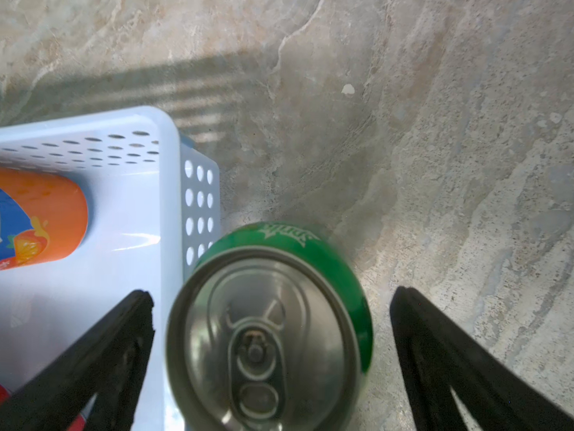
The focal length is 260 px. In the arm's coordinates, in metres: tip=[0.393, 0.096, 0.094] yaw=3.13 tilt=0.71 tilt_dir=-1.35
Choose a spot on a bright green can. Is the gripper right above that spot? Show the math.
Bright green can: pixel (268, 340)
Going straight down, the gripper lands at: (268, 343)
Offset right in the picture ≈ 0.005 m
Offset up in the picture ≈ 0.008 m
Picture right, in the arm's axes = (cos(yaw), sin(yaw)) = (cos(3.13), sin(3.13)) = (-1.000, 0.012)
Picture up, in the arm's axes = (-sin(yaw), cos(yaw)) = (-0.012, -1.000)
Move = offset right × picture right + offset up × picture up = 0.005 × (-1.000, 0.012) + 0.008 × (-0.012, -1.000) = (-0.005, -0.008) m
New position = tip + move = (0.393, 0.096) + (-0.005, -0.008) = (0.388, 0.088) m
Distance to move = √((-0.005)² + (-0.008)²) = 0.009 m
Lined up (within 0.02 m)? 0.009 < 0.02, so yes
